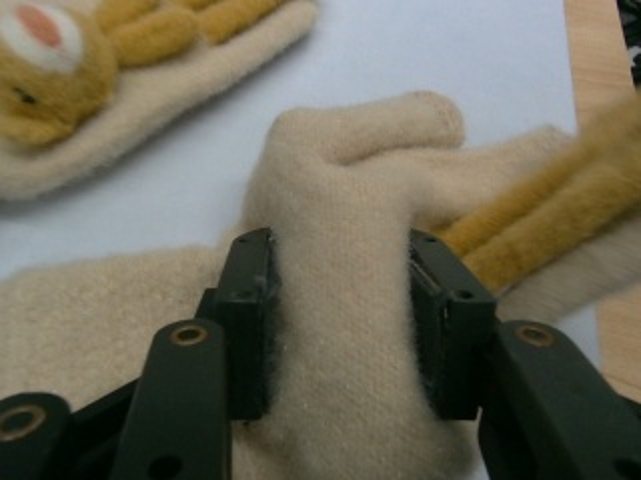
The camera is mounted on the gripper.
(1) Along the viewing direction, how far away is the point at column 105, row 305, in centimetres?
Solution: ~10.6cm
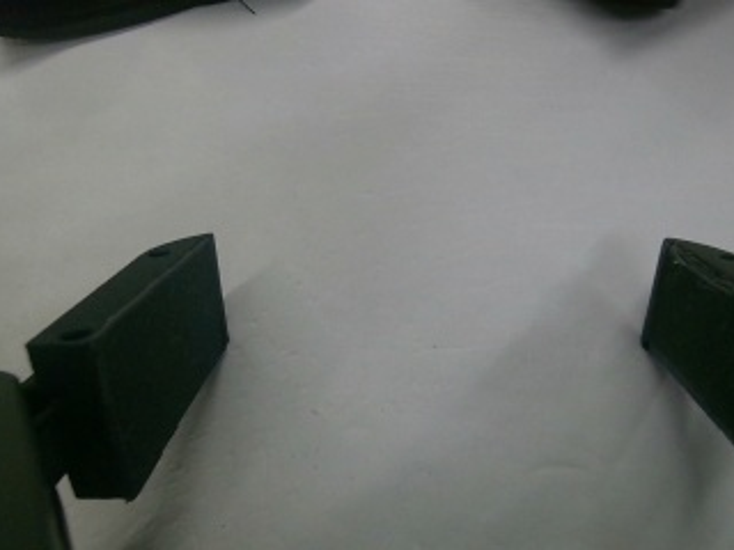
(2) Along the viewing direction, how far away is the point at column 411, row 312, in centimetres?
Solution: ~10.2cm
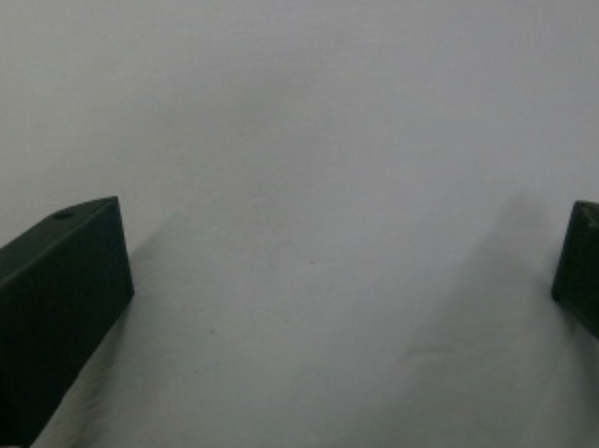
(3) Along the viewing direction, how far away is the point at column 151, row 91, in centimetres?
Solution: ~12.0cm
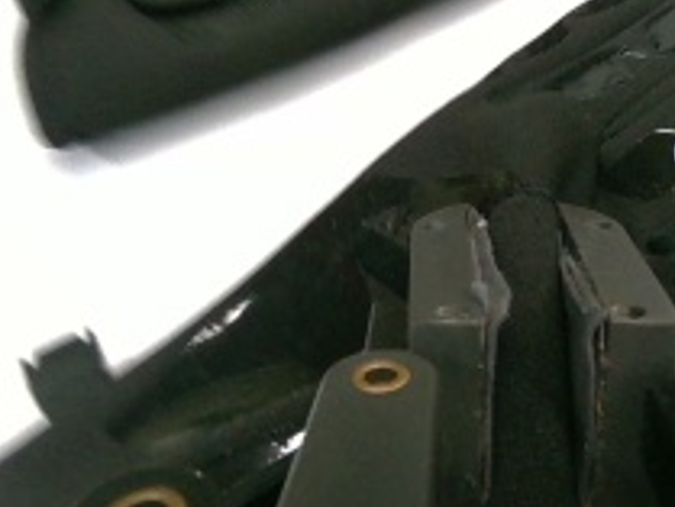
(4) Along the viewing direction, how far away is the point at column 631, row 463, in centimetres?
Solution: ~7.0cm
